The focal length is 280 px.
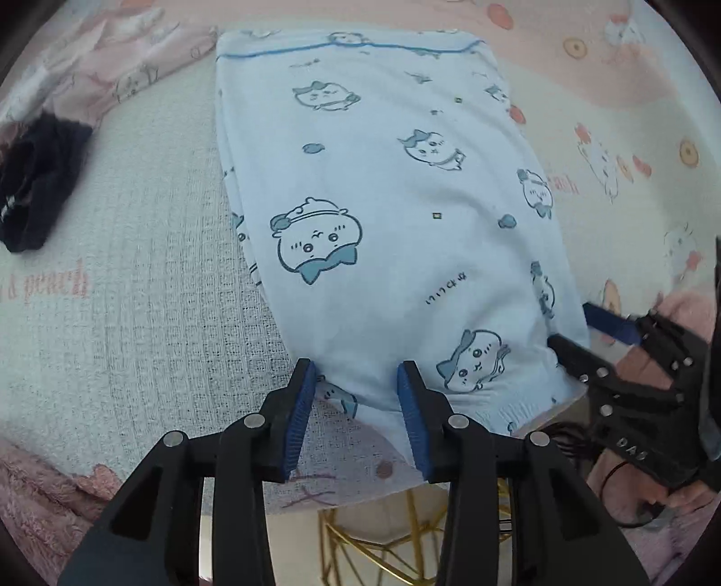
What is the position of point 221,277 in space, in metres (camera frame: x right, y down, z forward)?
(-0.072, -0.012, 0.136)

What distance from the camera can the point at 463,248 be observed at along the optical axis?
0.146 metres

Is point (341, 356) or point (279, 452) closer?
point (279, 452)

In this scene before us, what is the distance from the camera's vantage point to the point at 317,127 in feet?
0.490

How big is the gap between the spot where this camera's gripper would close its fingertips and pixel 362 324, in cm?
2.4

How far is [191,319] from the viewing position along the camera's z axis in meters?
0.127

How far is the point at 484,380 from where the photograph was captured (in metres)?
0.139

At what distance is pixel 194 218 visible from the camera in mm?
139

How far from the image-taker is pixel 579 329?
16.4cm

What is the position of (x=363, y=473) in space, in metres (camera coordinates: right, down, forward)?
(0.004, 0.091, 0.127)

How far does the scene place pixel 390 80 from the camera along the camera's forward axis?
171 millimetres

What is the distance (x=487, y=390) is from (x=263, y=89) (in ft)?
0.816

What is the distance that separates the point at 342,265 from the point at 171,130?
173 millimetres

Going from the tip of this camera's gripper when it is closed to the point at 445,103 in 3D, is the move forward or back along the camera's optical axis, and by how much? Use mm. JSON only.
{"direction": "forward", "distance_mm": 45}

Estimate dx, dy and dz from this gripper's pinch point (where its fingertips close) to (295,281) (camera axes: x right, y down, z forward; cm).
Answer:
(-2.9, -4.4, 0.2)

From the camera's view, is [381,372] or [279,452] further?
[381,372]

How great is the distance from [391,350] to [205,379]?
0.096 metres

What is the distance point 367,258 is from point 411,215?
35 millimetres

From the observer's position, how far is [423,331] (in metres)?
0.137

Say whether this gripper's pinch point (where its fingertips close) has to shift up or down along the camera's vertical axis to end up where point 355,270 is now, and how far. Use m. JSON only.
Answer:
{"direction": "up", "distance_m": 0.050}

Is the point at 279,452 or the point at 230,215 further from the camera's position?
the point at 230,215

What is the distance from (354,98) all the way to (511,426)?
0.780ft

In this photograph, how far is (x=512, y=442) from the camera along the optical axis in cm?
6.7

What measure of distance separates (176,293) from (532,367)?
0.216 metres

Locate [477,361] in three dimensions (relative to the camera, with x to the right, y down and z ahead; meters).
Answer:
(0.067, 0.033, 0.140)
